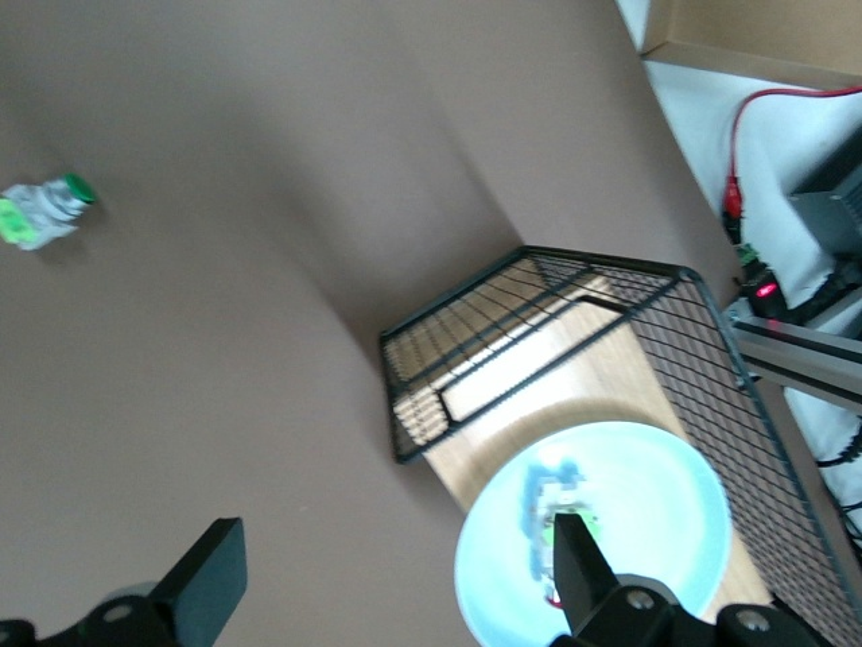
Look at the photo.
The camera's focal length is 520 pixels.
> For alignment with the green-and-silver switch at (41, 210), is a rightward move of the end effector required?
no
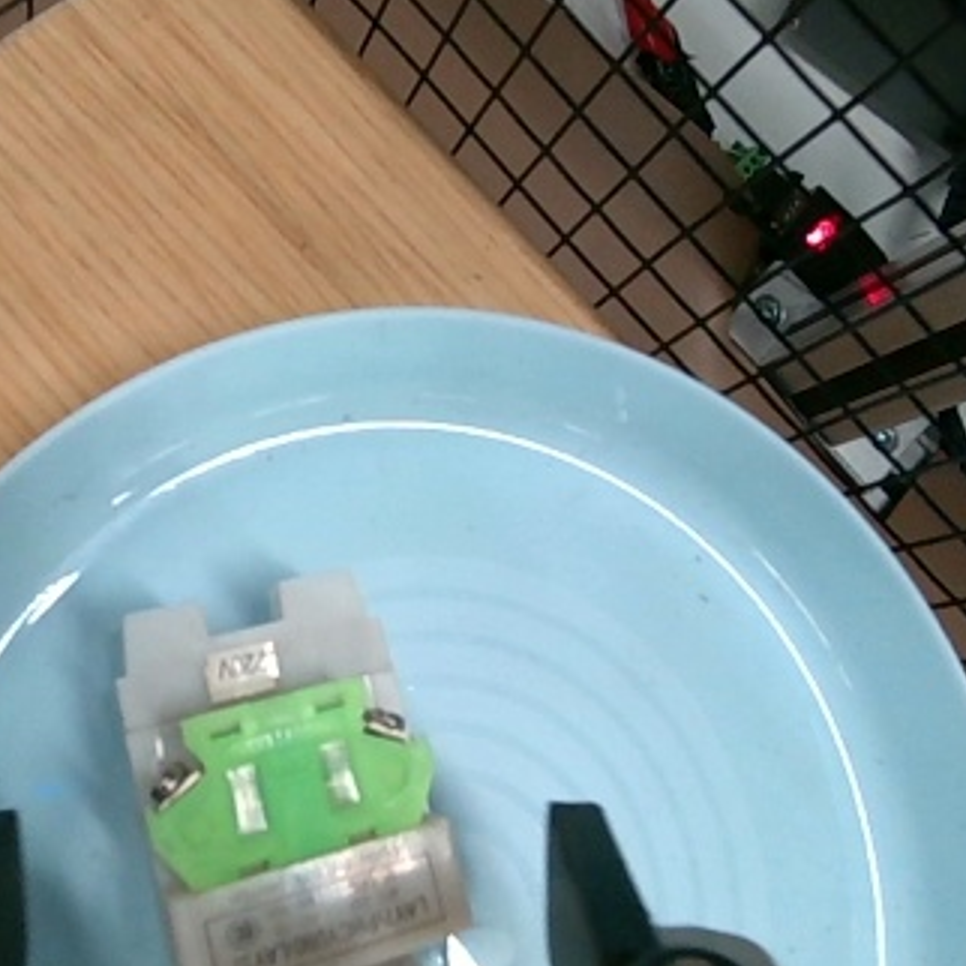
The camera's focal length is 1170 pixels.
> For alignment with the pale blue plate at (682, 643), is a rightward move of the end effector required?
yes
